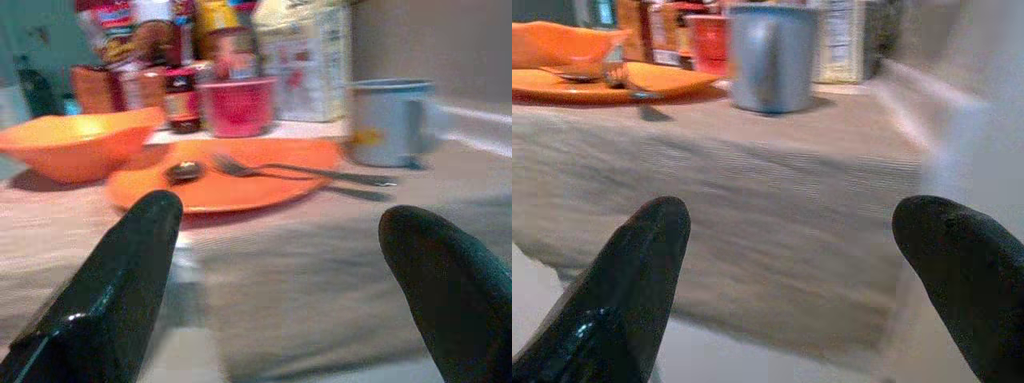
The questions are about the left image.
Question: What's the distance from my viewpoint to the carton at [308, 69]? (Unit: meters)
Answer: Maybe 0.528 meters.

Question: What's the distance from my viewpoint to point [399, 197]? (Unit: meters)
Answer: Maybe 0.262 meters.

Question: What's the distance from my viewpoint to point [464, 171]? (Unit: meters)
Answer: Maybe 0.298 meters.

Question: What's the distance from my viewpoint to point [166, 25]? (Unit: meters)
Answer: Maybe 0.539 meters.

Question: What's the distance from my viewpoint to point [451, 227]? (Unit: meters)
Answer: Maybe 0.078 meters.

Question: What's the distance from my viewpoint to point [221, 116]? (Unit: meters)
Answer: Maybe 0.486 meters.

